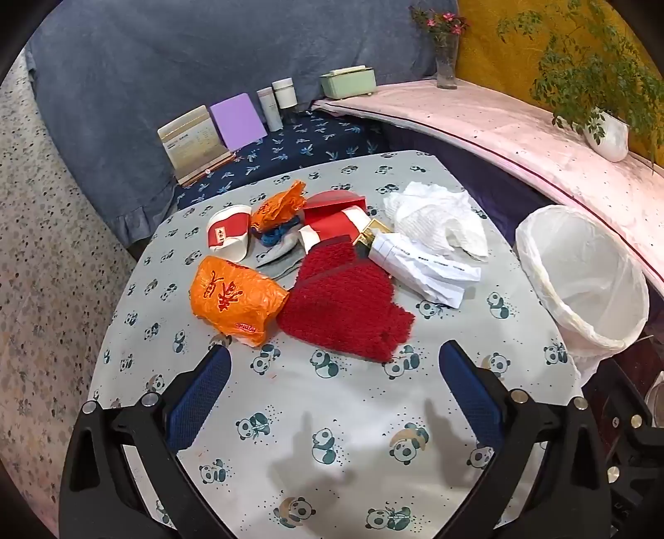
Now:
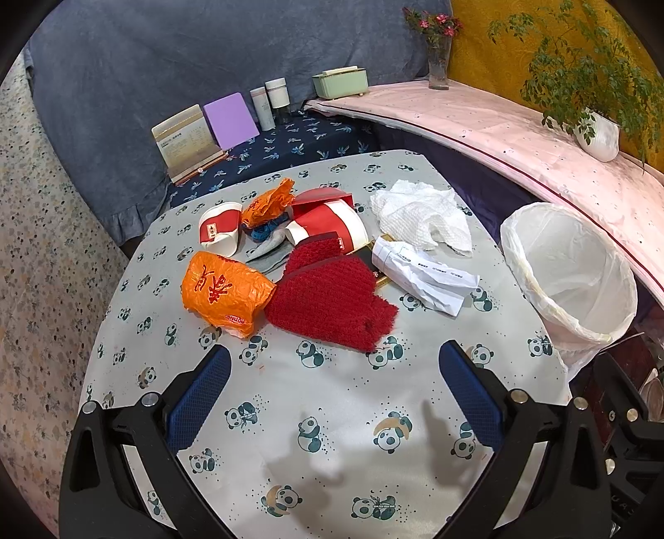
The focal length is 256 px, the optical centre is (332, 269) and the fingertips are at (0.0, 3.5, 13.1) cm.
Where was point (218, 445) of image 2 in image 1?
[229, 455]
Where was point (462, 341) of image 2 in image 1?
[479, 349]
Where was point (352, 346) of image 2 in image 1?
[368, 356]
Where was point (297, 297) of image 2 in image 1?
[310, 306]
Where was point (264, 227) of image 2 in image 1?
[274, 231]
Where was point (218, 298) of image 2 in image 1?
[228, 306]
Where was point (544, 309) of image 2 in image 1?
[560, 316]
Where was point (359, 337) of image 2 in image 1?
[375, 347]
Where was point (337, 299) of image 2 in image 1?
[352, 307]
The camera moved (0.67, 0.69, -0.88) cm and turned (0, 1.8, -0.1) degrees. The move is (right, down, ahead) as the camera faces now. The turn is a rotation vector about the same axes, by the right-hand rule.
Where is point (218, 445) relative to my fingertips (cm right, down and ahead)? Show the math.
Match in image 1: (229, 455)
Lens distortion: too large to triangulate
Estimated depth ≈ 18.6 cm
Right of the camera ≈ -11.1 cm
Down from the camera ≈ 17.1 cm
From the fingertips = (right, down, depth) − fingertips = (-11.1, 17.1, 18.6) − (0.0, 3.5, 13.1) = (-11.1, 13.6, 5.5) cm
Would the fingertips close on that exact spot? no
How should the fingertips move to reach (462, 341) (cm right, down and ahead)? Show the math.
Match in image 1: (479, 349)
Lens distortion: too large to triangulate
Estimated depth ≈ 21.8 cm
Right of the camera ≈ 12.6 cm
Down from the camera ≈ 7.0 cm
From the fingertips = (right, down, depth) − fingertips = (12.6, 7.0, 21.8) − (0.0, 3.5, 13.1) = (12.6, 3.5, 8.7) cm
Would the fingertips close on that exact spot? no
